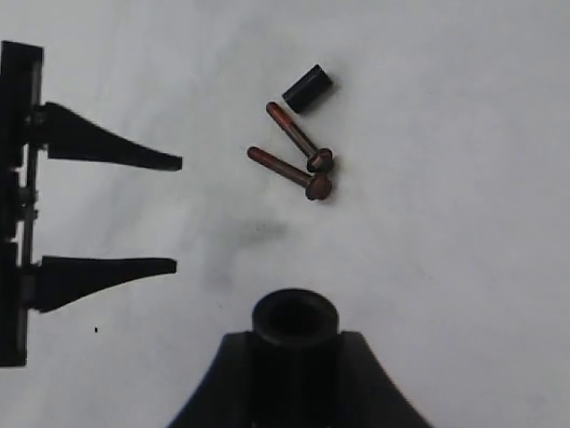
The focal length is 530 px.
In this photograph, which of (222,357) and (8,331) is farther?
(8,331)

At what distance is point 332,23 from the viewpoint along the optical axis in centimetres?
38.3

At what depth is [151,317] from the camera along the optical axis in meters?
0.400

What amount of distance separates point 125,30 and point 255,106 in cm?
16.4

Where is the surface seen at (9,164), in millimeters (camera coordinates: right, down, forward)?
(-126, -23, 246)

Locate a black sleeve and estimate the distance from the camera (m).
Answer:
(293, 387), 0.102 m

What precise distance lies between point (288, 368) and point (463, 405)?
0.759 feet

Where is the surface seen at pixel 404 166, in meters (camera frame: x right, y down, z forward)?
(0.076, -0.030, 0.338)

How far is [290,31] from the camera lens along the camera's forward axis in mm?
398

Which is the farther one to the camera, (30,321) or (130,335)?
(30,321)

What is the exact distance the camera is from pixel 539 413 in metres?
0.279

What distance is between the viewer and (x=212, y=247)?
38.9 centimetres

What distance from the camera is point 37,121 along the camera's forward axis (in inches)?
9.46

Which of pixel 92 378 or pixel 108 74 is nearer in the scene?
pixel 92 378

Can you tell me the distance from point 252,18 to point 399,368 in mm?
279

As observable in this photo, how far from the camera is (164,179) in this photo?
0.421m

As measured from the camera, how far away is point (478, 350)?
29.7 cm

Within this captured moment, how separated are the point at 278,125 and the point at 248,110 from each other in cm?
3.0
